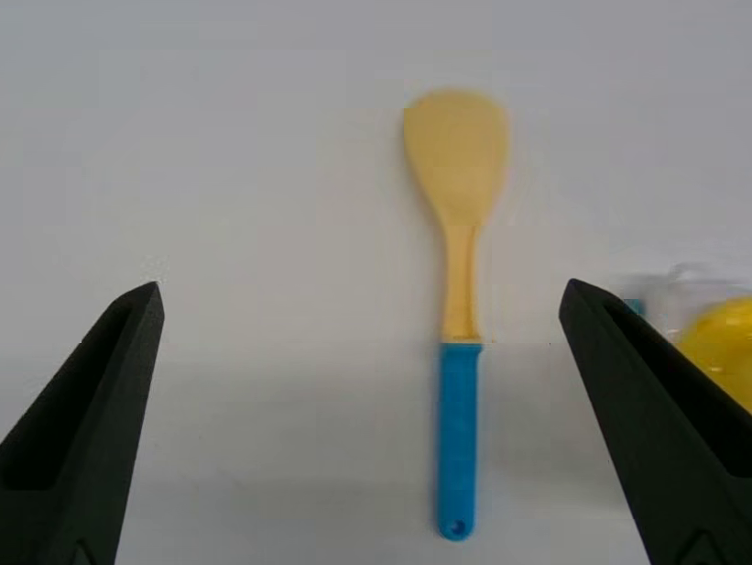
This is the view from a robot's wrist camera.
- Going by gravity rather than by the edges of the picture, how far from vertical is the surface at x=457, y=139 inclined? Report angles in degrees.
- 87°
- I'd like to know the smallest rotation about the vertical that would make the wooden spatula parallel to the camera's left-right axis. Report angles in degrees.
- 90°
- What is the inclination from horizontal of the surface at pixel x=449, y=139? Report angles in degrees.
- 5°
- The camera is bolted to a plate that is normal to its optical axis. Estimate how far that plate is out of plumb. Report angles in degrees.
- 82°
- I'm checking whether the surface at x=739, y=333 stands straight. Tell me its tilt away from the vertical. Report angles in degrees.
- 52°
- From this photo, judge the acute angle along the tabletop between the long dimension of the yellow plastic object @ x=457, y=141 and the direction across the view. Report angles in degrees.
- 90°
